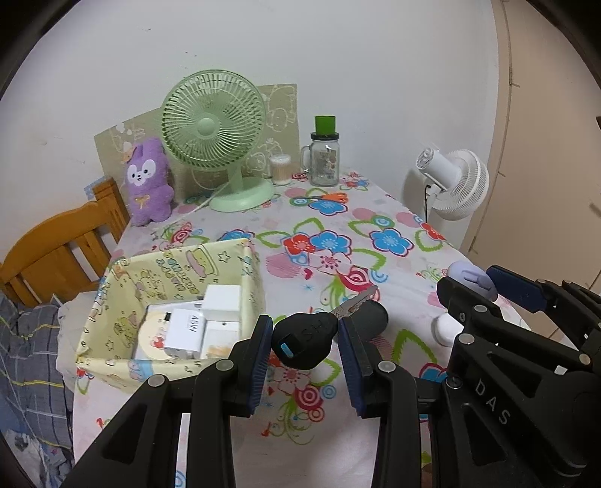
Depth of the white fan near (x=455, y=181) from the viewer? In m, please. Around 0.642 m
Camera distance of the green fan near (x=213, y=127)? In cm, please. Around 33.8 cm
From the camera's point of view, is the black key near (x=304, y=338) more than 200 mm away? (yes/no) No
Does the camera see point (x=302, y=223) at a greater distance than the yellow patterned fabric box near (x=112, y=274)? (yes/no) Yes
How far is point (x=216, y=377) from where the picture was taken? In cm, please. Around 6.9 cm
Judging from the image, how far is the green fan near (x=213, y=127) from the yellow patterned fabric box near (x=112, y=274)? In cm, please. Around 29.3 cm
